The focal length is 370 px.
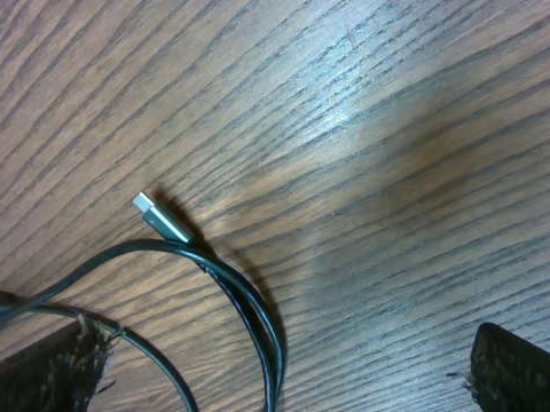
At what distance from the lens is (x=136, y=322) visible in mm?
186

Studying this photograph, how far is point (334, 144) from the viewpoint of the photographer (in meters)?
0.136

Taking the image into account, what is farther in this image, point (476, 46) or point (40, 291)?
point (40, 291)

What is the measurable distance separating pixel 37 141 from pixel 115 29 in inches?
2.63

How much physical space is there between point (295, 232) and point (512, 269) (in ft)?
0.265

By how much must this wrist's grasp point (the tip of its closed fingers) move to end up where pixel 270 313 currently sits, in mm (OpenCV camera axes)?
(-6, 11, 64)

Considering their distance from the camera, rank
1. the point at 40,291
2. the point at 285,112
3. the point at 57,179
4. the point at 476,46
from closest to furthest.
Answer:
1. the point at 476,46
2. the point at 285,112
3. the point at 57,179
4. the point at 40,291

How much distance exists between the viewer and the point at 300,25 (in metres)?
0.129

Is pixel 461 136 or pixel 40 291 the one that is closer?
pixel 461 136

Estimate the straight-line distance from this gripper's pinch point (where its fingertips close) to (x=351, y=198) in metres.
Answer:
0.063

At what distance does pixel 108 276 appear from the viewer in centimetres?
18.4

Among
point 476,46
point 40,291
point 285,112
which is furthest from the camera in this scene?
point 40,291

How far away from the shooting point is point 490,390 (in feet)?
0.275

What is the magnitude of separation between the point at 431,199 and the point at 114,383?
187mm

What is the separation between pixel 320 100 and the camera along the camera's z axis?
13.4cm

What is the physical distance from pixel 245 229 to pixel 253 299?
0.095 feet

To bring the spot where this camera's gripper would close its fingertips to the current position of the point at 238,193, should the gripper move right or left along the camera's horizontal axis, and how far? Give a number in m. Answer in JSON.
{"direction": "left", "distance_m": 0.019}

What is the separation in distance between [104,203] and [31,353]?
109mm

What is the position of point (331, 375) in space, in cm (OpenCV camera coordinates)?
(2.5, 7.4, 16.1)

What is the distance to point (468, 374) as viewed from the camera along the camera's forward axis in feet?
0.469

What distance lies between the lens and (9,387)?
65mm

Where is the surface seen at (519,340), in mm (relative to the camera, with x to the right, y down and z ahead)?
(53, 29, 78)

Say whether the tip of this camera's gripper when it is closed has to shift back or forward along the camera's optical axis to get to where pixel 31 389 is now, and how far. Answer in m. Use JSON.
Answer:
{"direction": "back", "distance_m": 0.025}

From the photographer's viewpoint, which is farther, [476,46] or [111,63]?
[111,63]

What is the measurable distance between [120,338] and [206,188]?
97mm

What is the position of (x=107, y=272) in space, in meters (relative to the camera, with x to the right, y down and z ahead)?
(-0.081, 0.032, 0.184)

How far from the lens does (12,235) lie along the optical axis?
0.196 meters
